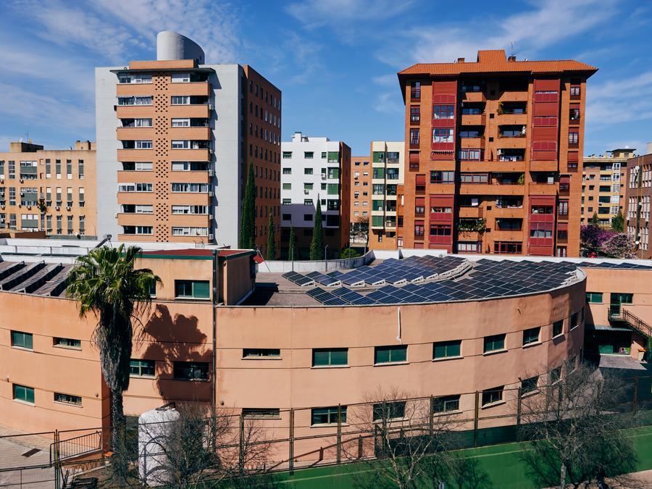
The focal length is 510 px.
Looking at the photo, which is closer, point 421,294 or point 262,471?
point 262,471

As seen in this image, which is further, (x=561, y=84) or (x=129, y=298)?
(x=561, y=84)

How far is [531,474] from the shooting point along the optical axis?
90.9 ft

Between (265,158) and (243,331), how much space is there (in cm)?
5557

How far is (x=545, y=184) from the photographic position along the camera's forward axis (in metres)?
61.2

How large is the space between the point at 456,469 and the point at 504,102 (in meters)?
49.1

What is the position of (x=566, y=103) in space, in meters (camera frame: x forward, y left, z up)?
(61.02, -28.96, 16.94)

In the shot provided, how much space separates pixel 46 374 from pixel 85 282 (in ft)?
28.0

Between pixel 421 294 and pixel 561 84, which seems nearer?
pixel 421 294

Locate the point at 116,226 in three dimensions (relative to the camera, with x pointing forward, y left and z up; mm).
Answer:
(69672, 28475, 2468)

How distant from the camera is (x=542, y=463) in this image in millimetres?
27816

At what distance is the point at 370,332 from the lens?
27.2 metres

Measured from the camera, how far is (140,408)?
28.2 meters

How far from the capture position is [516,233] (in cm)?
6326

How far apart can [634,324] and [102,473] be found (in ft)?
138

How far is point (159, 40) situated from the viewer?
220ft

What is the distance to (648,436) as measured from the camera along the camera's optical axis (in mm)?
29867

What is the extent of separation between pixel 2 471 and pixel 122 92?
54598mm

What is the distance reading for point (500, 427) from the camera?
27.2m

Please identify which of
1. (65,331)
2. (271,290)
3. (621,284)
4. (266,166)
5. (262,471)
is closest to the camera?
(262,471)

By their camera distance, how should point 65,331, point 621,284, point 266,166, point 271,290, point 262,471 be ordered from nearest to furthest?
point 262,471, point 65,331, point 271,290, point 621,284, point 266,166

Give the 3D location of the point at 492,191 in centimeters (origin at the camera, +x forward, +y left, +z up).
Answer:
(6288, -2064, 656)

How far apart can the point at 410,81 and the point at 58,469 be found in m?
55.5
